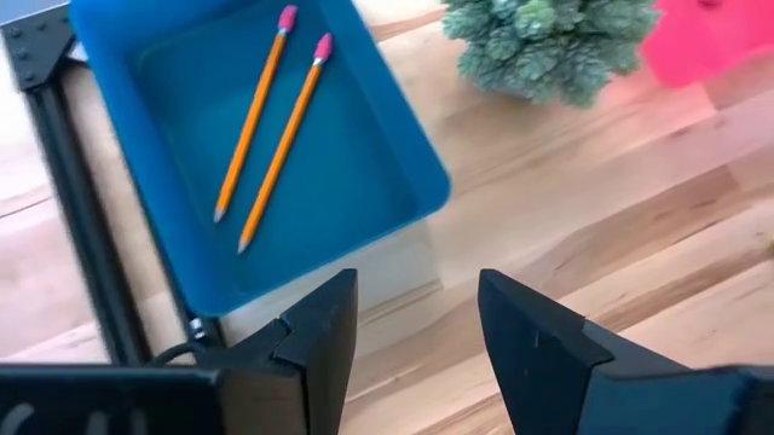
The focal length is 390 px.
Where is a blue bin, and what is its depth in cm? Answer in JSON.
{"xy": [178, 50], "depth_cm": 33.8}
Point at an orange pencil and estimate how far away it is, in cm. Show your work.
Position in the image: (327, 42)
Edge pixels: (242, 251), (329, 35)
Span in the image = √((329 − 242)² + (251 − 35)²) = 233 px
Physical span ≈ 19.7 cm
Depth = focal length × physical span / span in the image = 390 × 19.7 / 233 = 33.0 cm
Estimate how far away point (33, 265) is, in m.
0.30
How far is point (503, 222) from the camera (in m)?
0.33
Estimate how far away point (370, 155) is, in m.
0.33
